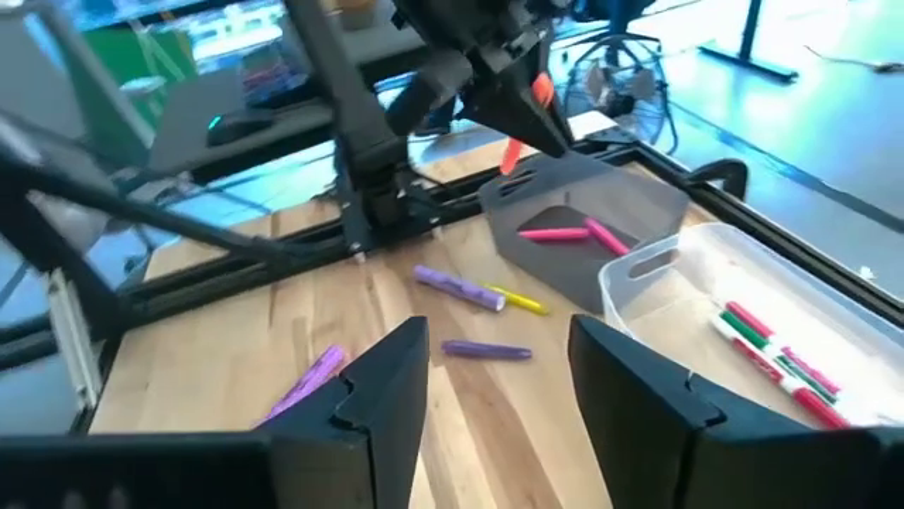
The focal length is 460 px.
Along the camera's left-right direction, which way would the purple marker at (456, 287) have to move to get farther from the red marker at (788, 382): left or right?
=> Left.
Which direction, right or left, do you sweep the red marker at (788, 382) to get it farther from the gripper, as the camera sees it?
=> Right.
